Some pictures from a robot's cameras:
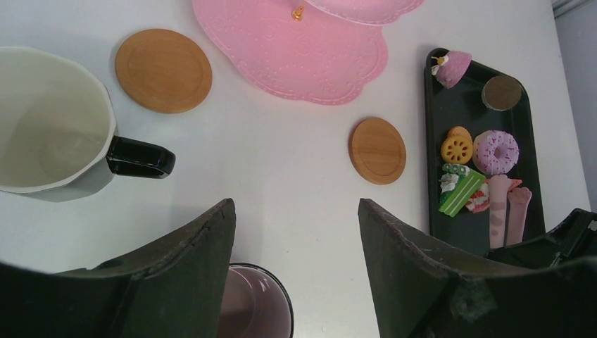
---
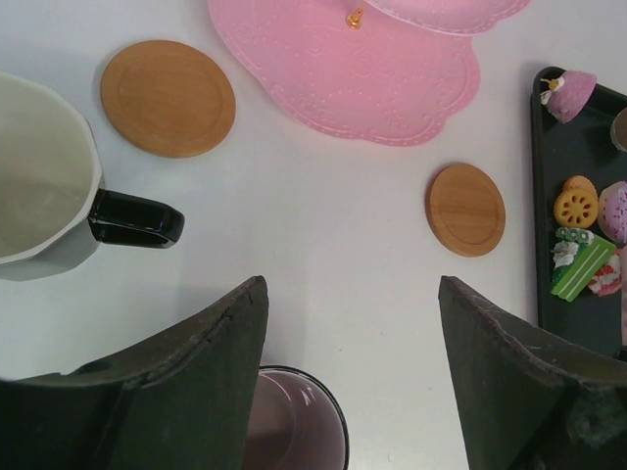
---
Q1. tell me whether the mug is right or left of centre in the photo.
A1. left

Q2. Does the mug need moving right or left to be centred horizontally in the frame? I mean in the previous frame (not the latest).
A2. right

